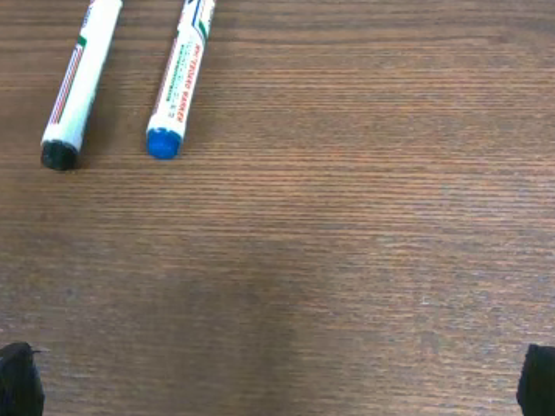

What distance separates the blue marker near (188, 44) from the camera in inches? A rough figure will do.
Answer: 9
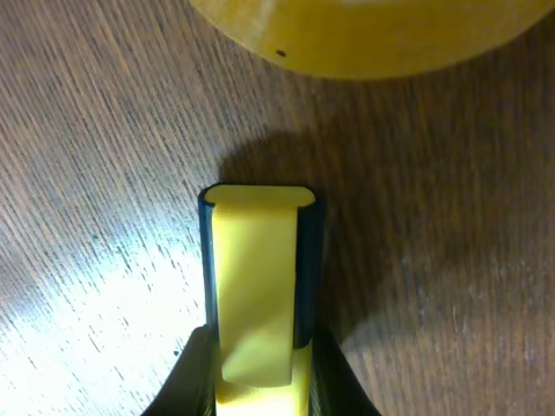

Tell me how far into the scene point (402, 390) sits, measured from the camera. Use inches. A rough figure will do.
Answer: 4
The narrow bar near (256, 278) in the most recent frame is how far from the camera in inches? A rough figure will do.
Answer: 3
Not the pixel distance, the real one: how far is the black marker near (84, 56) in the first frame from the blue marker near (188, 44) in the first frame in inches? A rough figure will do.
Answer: 2
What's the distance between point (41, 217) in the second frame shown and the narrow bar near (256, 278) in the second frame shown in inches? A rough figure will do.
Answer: 2
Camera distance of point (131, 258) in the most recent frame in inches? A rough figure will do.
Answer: 4
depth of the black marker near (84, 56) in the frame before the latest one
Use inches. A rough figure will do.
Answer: 9
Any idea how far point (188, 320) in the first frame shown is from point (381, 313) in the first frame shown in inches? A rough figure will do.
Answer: 3
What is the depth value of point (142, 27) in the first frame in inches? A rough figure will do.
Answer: 10
